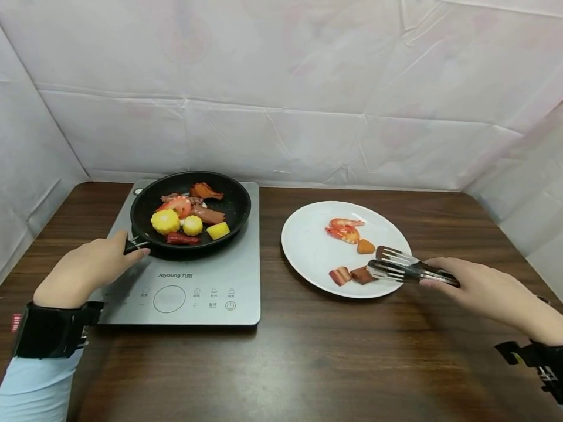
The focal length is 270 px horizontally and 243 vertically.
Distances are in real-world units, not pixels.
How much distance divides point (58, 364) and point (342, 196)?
2.086ft

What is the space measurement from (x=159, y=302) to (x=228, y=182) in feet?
0.876

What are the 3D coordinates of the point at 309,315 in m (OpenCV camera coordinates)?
(0.045, 0.191, 0.455)

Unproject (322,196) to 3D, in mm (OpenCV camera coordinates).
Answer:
(103, -42, 717)

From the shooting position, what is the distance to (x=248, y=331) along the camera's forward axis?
425mm

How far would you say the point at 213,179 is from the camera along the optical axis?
0.537m

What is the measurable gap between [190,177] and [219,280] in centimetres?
24.0

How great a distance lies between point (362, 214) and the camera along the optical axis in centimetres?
60.2

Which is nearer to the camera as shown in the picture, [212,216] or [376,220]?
[212,216]

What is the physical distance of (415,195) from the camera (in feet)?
2.471

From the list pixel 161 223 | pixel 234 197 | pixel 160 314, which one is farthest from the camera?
pixel 234 197

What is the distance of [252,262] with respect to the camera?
0.458 m

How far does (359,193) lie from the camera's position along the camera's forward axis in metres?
0.760

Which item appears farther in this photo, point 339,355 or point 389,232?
point 389,232

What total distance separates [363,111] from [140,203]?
458mm

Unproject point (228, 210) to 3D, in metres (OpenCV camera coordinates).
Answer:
(-0.105, -0.002, 0.531)

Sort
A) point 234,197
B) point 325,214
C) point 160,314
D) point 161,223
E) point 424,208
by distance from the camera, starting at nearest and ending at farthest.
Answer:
1. point 160,314
2. point 161,223
3. point 234,197
4. point 325,214
5. point 424,208

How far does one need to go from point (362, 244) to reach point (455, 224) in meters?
0.225

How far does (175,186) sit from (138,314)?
27.0 cm

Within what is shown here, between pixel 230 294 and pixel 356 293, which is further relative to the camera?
pixel 356 293

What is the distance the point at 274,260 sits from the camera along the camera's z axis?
532 mm

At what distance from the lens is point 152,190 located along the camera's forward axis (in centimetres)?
49.8

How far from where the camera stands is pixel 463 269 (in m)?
0.414
